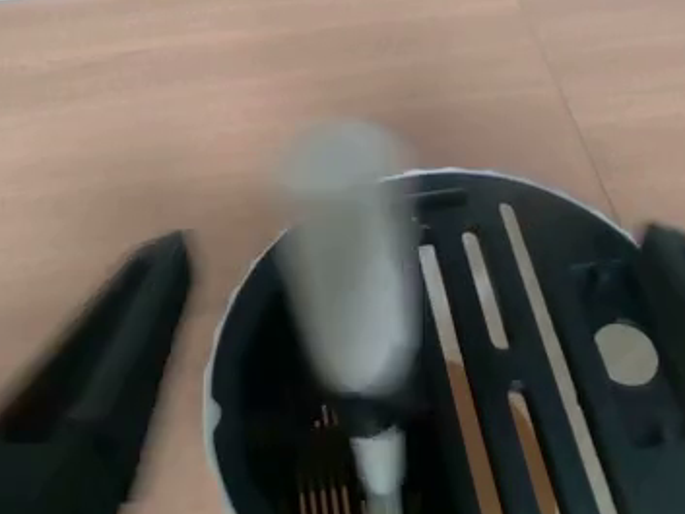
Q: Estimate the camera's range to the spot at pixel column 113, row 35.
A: It's about 503 millimeters away.
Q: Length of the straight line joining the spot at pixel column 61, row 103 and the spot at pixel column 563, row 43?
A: Roughly 389 millimeters in a straight line.
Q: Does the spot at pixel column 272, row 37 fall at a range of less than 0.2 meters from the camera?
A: no
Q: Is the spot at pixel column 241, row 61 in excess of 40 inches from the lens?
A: no
